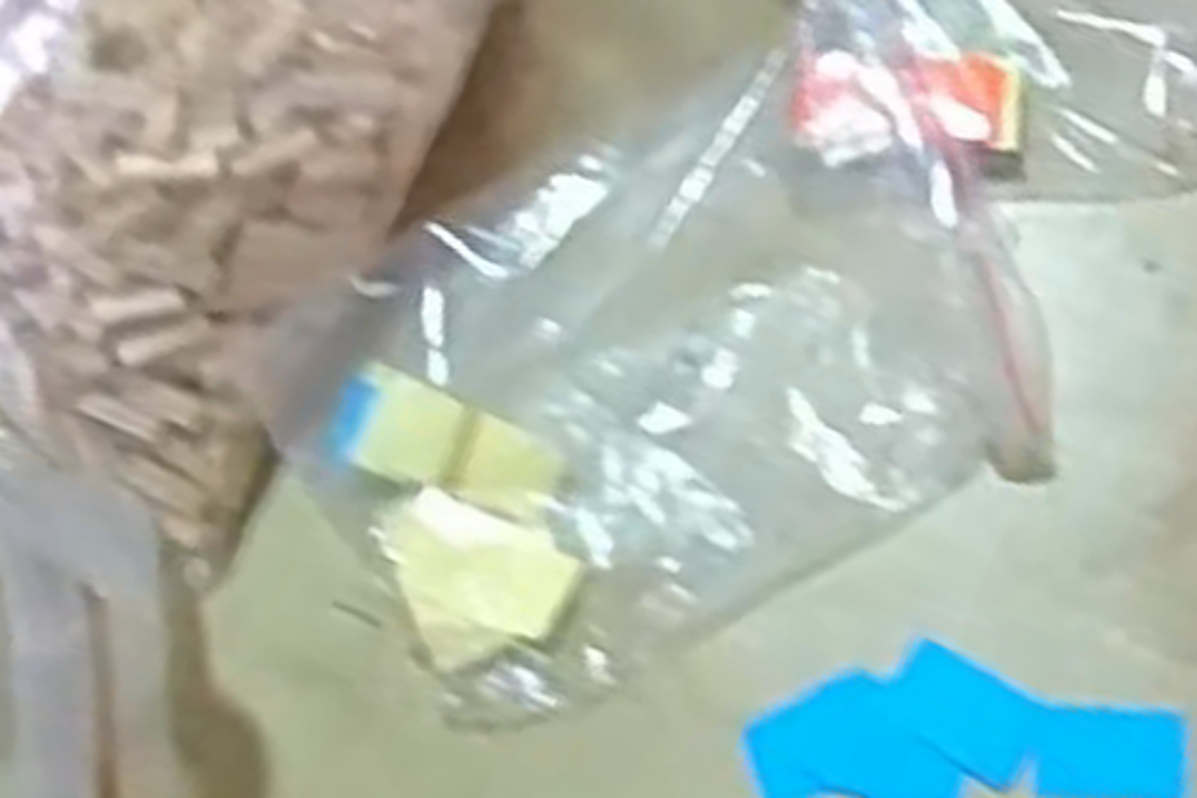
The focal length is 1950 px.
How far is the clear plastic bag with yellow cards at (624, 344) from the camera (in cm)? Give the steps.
Edges: (340, 530), (991, 202)
True size: about 22.2 cm
Size in the image = sqrt((991 - 340)^2 + (530 - 202)^2) = 729 px
Depth = focal length * true size / size in the image = 1950 * 22.2 / 729 = 59.4 cm
